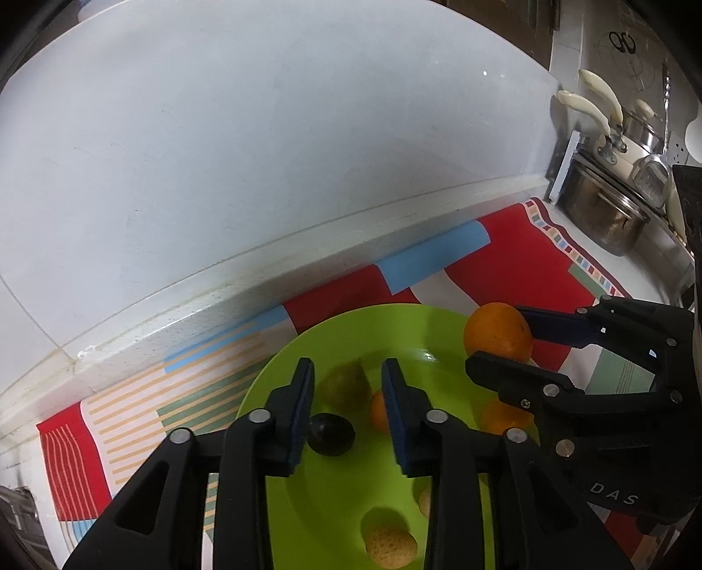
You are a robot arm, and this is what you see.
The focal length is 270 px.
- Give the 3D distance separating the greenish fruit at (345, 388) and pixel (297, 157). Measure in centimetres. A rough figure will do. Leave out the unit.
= 15
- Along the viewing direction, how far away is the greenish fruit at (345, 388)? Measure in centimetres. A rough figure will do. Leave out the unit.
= 16
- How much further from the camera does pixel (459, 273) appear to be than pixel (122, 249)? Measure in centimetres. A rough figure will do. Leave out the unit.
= 13
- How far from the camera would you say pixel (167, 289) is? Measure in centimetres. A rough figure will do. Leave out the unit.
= 15
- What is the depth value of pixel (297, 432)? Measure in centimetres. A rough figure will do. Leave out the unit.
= 7
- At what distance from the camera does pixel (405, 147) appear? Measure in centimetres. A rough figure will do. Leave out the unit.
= 19
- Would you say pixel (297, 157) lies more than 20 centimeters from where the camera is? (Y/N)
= N
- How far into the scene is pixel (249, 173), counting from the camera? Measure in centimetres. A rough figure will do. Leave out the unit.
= 14
